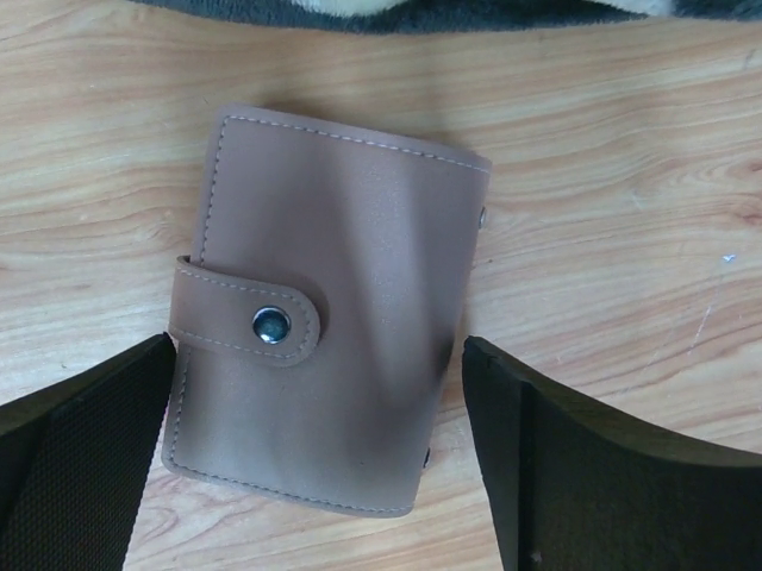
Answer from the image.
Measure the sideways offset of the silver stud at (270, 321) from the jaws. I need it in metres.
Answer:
It's 0.011m to the left.
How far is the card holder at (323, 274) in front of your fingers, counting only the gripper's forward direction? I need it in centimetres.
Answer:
0.5cm ahead.
